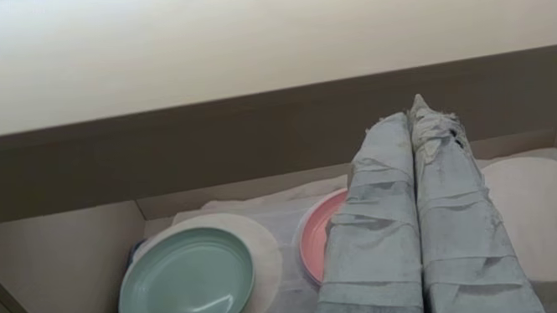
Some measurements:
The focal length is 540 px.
How far does the camera sit from the surface at x=23, y=172 (m)?
=> 0.469 metres
What's the distance to the surface at x=374, y=48 from the camera position (m)?
=> 0.439 metres
Hey, which is nearer the camera, the surface at x=346, y=15 or the surface at x=289, y=264?
=> The surface at x=346, y=15
What's the depth of the surface at x=512, y=75 in this frame (m)?
=> 0.419 metres
Tell me: the surface at x=23, y=74 or the surface at x=254, y=94, which is nearer the camera?
=> The surface at x=254, y=94
Please compute the straight-line distance between the surface at x=254, y=94 and the surface at x=346, y=15. In m, please.
=> 0.130 metres
